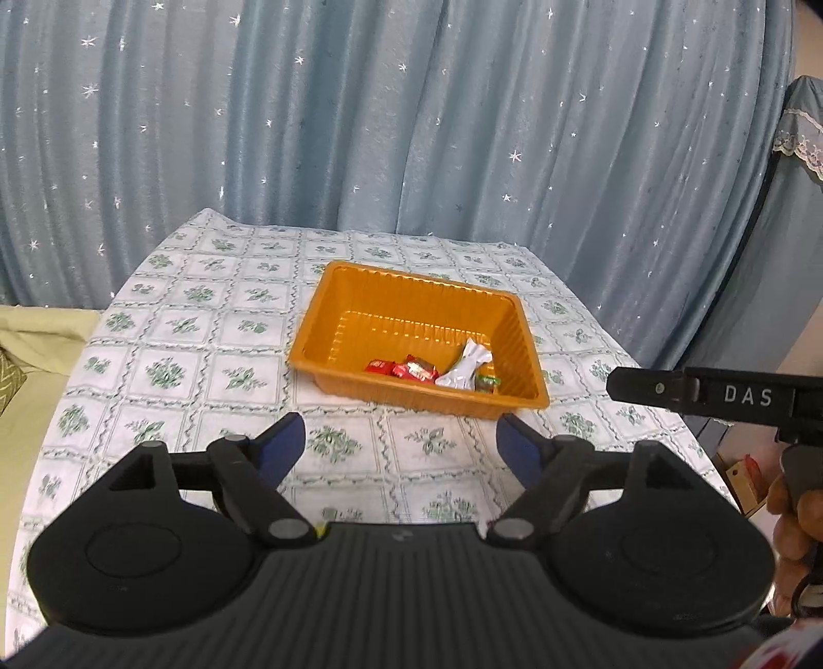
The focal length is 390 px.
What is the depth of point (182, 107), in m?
0.596
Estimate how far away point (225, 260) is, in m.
0.613
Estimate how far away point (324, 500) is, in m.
0.316
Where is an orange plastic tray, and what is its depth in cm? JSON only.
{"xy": [364, 314], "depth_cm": 54.7}
